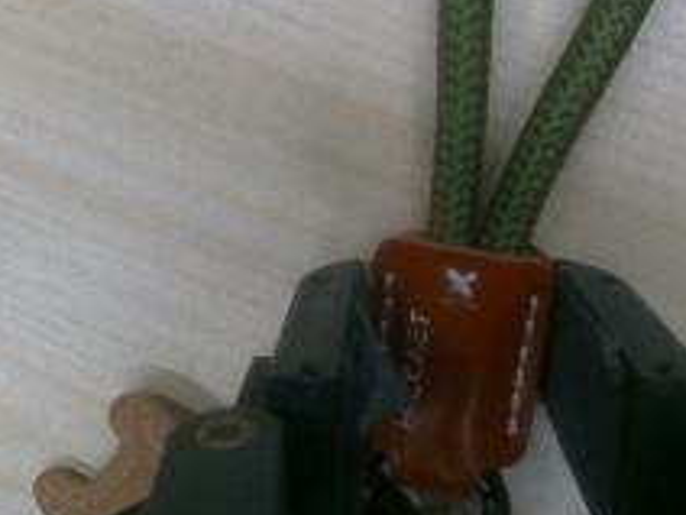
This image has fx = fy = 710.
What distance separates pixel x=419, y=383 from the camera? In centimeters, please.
8.7 cm
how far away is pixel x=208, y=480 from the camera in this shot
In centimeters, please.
6.1 cm
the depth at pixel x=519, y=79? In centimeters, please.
10.2 cm
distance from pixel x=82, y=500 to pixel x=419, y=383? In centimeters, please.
7.4 cm
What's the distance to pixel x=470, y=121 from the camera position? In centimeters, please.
9.8 cm
